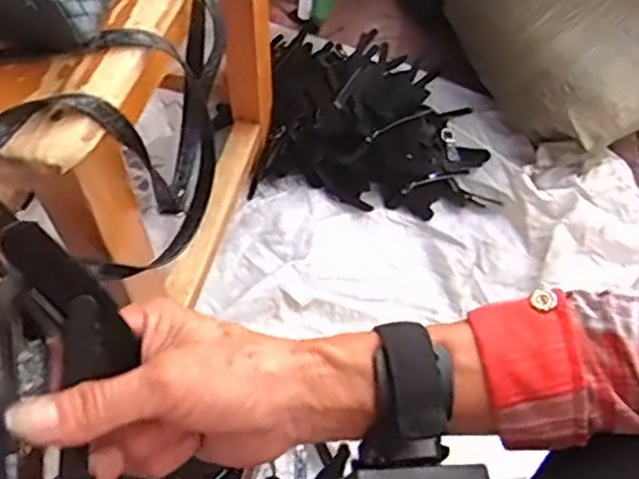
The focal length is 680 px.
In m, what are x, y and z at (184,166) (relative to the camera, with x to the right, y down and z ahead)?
(-0.095, -0.053, 0.490)

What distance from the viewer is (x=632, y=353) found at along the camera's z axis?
1.023ft

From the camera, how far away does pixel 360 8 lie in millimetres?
981

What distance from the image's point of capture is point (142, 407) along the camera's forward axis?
28.8cm

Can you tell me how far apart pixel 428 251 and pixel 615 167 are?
0.266 meters

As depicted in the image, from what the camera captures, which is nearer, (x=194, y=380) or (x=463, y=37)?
(x=194, y=380)

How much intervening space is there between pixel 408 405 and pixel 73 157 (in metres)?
0.201

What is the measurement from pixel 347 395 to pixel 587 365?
11.0 cm

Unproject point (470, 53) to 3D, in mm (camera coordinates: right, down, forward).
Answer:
(197, -243, 854)

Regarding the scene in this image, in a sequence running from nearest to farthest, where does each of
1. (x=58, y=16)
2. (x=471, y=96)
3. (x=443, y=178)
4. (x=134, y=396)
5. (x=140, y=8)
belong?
(x=134, y=396), (x=58, y=16), (x=140, y=8), (x=443, y=178), (x=471, y=96)

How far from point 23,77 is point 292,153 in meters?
0.432

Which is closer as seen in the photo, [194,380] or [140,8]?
[194,380]

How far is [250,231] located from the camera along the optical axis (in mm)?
757

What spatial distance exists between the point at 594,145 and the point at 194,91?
0.535 m

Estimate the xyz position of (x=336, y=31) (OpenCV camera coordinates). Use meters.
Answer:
(0.026, -0.309, 0.986)

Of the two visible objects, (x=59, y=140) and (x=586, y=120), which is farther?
(x=586, y=120)

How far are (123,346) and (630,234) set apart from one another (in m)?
0.635

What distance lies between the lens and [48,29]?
0.337 meters

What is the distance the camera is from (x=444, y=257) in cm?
75.5

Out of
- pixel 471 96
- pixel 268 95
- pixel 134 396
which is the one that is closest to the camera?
pixel 134 396

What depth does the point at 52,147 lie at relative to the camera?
341 mm

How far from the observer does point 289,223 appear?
29.47 inches

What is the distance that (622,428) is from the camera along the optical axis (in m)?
0.320
